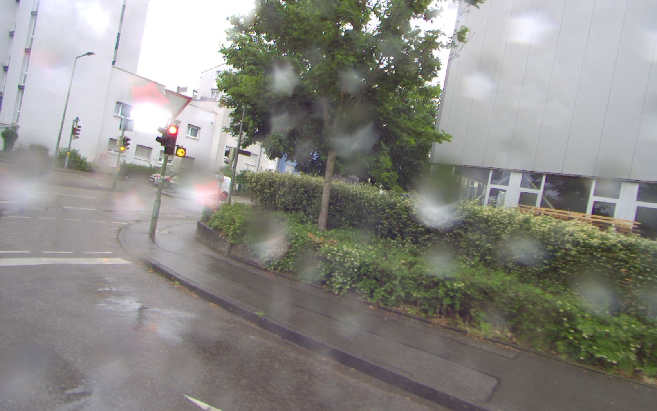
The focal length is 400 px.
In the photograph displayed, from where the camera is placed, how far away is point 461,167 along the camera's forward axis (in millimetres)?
17628

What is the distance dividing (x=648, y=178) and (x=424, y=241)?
9.89 metres

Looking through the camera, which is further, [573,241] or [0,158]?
[0,158]

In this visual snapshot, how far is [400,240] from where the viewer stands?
25.8 ft

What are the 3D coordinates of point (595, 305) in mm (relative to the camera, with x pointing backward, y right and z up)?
(-5527, 3609, -1308)

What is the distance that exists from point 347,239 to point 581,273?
3936mm

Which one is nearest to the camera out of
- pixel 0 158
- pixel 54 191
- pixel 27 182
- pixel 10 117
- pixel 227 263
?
pixel 227 263

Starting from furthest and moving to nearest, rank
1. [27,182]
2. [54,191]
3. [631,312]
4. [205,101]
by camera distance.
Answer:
[205,101]
[27,182]
[54,191]
[631,312]

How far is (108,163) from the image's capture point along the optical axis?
35891mm

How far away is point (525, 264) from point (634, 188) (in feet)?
31.8

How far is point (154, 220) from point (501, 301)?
14.2m

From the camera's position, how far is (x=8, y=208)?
12560 millimetres

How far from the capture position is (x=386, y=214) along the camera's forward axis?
28.6ft

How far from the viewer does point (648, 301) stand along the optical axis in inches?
211

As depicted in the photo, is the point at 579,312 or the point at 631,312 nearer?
the point at 579,312

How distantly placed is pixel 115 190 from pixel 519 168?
70.2ft

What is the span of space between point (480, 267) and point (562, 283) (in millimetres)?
1199

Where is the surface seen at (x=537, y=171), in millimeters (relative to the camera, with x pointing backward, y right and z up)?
(-15353, 7899, 1223)

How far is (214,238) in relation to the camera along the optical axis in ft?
33.9

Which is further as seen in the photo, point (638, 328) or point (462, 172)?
point (462, 172)

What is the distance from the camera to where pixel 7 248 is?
699 cm

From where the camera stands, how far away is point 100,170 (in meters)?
32.8

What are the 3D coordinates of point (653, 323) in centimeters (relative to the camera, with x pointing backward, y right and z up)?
(-496, 393, -138)
